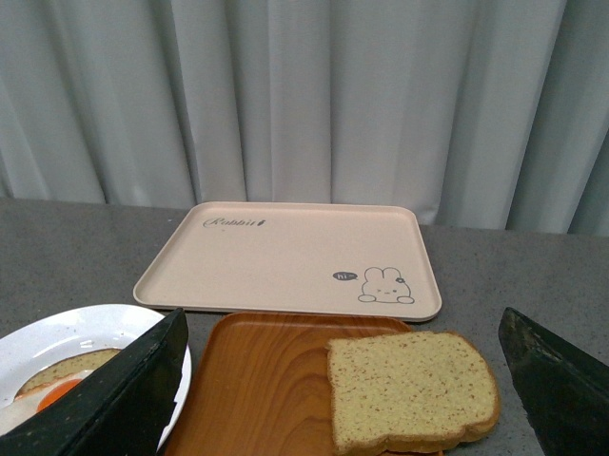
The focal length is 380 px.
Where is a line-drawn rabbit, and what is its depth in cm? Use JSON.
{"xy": [383, 285], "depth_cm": 49.3}
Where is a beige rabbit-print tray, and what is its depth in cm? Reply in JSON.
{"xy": [280, 256], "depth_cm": 54.9}
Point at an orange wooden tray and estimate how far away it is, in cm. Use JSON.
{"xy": [259, 396], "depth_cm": 35.6}
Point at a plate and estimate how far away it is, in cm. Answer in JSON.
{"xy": [55, 337], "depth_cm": 40.2}
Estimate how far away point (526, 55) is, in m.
0.490
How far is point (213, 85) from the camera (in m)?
0.550
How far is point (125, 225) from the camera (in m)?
0.634
